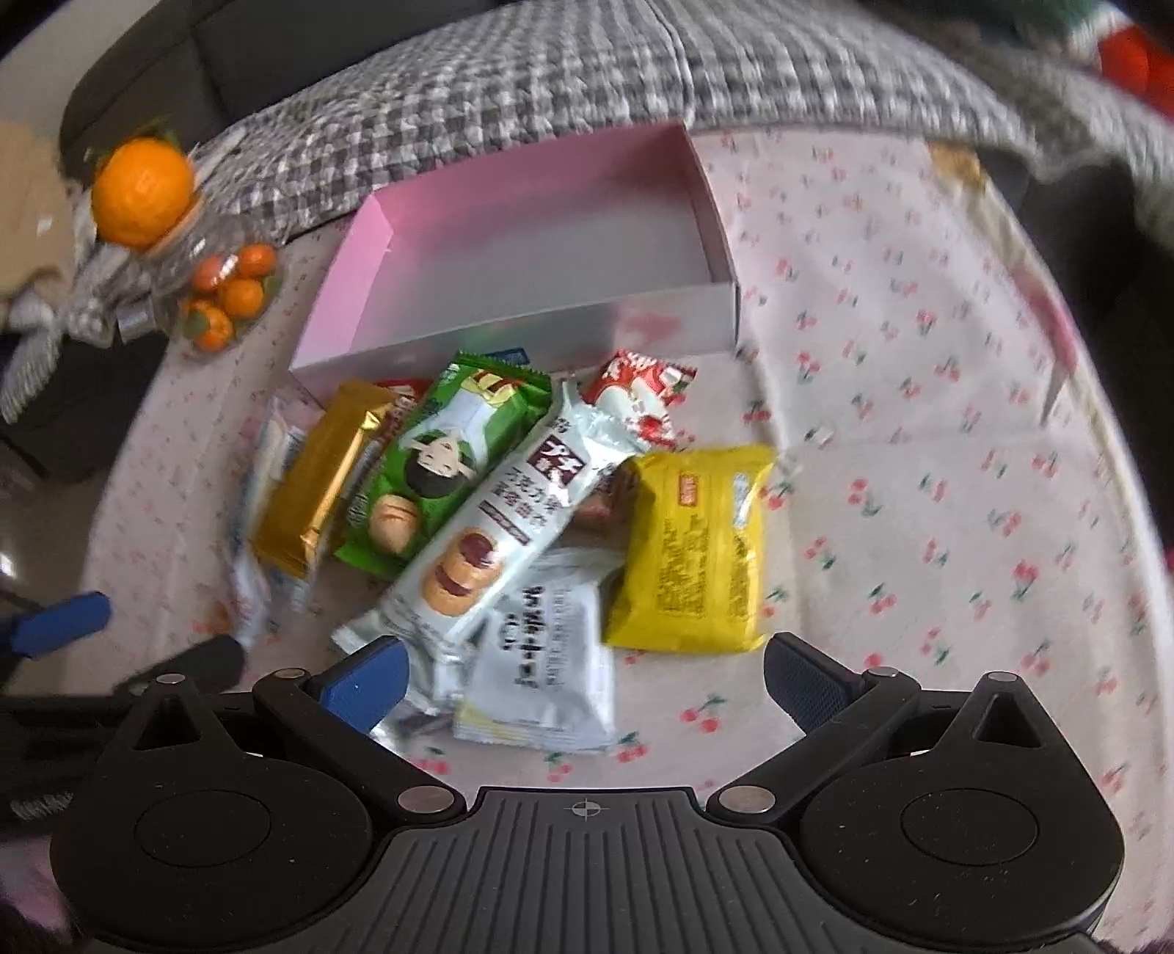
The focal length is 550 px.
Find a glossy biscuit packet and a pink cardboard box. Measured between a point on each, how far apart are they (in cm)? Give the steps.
Glossy biscuit packet: pixel (690, 591), depth ≈ 20.0 cm
Pink cardboard box: pixel (556, 253), depth ≈ 33.5 cm
Gap in the image plane ≈ 20.7 cm
Depth gap = 33.5 − 20.0 = 13.5 cm
Total distance = √(gap in the image plane² + depth gap²) = √(20.7² + 13.5²) = 24.7 cm
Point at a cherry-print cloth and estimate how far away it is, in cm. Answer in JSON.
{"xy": [947, 538], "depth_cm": 20.4}
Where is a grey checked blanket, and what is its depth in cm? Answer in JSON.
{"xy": [527, 71], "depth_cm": 36.3}
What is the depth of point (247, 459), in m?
0.33
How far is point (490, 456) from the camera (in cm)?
23.5
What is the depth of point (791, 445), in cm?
24.0
